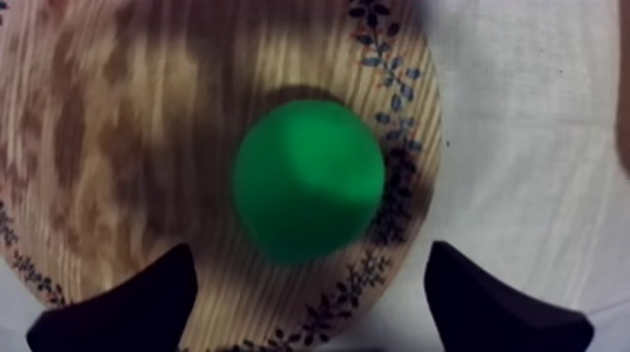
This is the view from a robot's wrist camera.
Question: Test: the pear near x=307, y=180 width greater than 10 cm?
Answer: No

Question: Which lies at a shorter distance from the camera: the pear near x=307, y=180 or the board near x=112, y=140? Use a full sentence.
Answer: Between the pear near x=307, y=180 and the board near x=112, y=140, the one that comes first in depth is the pear.

